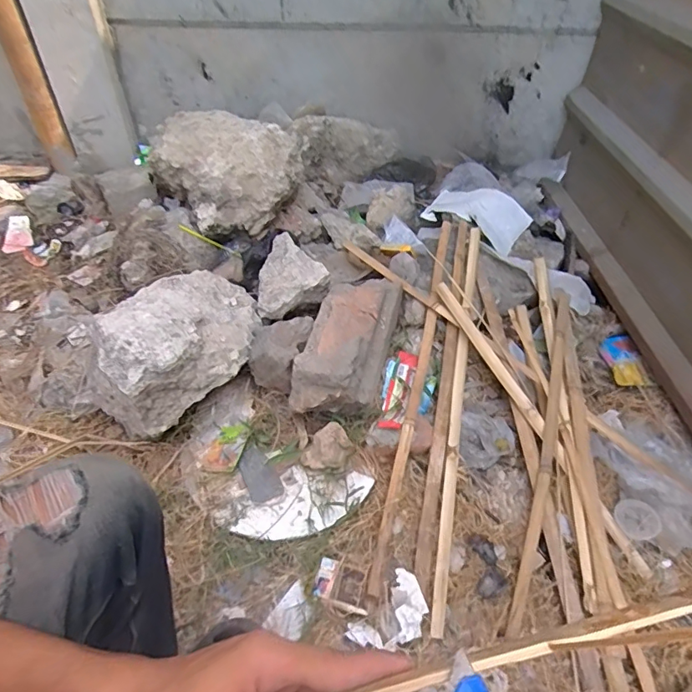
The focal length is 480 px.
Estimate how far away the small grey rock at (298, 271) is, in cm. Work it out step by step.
Opposite edges: (282, 232), (282, 319)
True size ≈ 19.7 cm
Size in the image = 319 − 232 = 87 px
Depth = focal length × true size / size in the image = 480 × 19.7 / 87 = 108.7 cm
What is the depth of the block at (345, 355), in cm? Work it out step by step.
Opposite edges: (368, 279), (334, 412)
True size ≈ 28.3 cm
Size in the image = √((368 − 334)² + (412 − 279)²) = 137 px
Depth = focal length × true size / size in the image = 480 × 28.3 / 137 = 99.2 cm
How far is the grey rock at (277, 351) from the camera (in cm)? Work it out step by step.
Opposite edges: (309, 316), (281, 393)
True size ≈ 17.1 cm
Size in the image = √((309 − 281)² + (393 − 316)²) = 82 px
Depth = focal length × true size / size in the image = 480 × 17.1 / 82 = 100.1 cm
